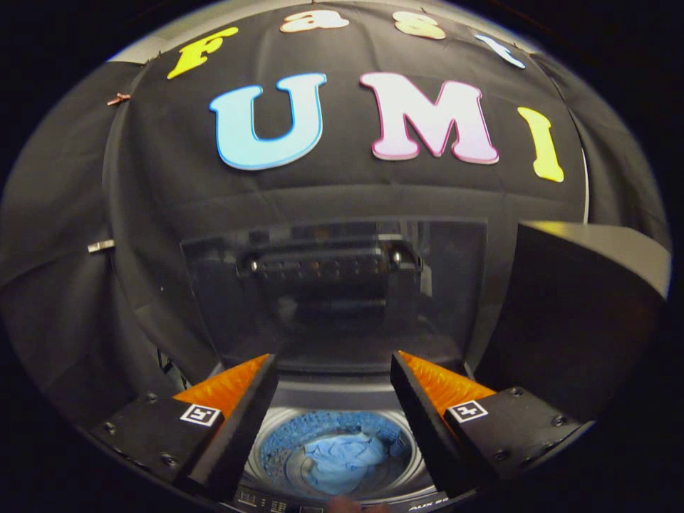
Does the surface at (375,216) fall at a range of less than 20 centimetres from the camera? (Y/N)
N
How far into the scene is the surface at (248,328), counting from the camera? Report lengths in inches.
10.4 inches or so.
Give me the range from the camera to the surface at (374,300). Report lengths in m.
The surface at (374,300) sits about 0.245 metres away.
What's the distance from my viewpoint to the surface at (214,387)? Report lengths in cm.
Its depth is about 8.8 centimetres.
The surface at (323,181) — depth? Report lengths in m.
The camera is 0.512 metres from the surface at (323,181).
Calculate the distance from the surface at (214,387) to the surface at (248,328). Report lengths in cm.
Roughly 18.5 centimetres in a straight line.
